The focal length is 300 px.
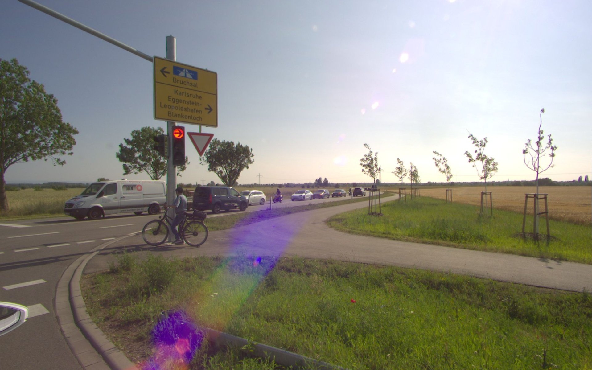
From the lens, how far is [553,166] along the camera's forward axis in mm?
12062

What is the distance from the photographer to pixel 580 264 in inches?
313

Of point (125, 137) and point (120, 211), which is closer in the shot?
point (120, 211)

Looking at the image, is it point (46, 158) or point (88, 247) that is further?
point (46, 158)

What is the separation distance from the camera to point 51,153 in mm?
25643

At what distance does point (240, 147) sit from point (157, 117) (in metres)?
40.2

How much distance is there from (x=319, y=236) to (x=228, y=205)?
11.4 meters

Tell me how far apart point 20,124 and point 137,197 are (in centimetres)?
1821

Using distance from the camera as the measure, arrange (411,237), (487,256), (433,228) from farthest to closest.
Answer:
(433,228) > (411,237) > (487,256)

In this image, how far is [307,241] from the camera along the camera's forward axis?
34.1ft

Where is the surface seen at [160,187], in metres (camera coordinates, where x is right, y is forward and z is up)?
(-9.46, 21.10, 0.24)

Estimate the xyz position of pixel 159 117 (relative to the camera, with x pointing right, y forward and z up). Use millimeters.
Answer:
(-3977, 8821, 2039)

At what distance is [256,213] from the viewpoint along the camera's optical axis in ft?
64.7

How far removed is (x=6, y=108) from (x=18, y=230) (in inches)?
719

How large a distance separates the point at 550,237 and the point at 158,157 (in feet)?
119

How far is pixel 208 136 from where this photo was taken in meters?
9.80

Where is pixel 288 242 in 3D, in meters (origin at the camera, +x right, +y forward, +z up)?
(-0.26, 10.16, -1.67)

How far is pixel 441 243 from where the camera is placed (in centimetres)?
1035

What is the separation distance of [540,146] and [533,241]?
388 cm

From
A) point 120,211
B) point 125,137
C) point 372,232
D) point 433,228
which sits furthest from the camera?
point 125,137

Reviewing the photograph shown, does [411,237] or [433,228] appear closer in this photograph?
[411,237]

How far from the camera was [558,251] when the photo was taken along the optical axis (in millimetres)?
9510

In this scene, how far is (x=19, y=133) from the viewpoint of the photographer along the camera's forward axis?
2642cm
